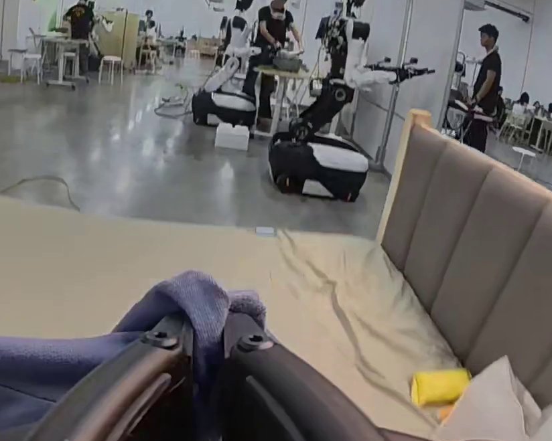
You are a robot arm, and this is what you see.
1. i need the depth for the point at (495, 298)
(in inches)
23.7 inches.
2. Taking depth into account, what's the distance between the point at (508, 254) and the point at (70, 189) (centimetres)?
218.6 centimetres.
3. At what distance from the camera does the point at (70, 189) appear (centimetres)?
204.0 centimetres.
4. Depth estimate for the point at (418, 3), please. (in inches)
105.3 inches.
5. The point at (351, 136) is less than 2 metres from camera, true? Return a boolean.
False
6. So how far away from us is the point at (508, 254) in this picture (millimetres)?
584 millimetres.
